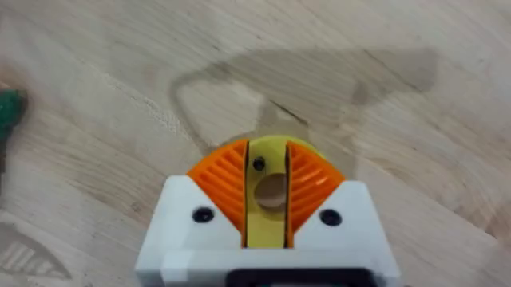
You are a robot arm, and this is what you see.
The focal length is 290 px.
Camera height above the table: 226 millimeters
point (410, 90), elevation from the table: 0 millimeters
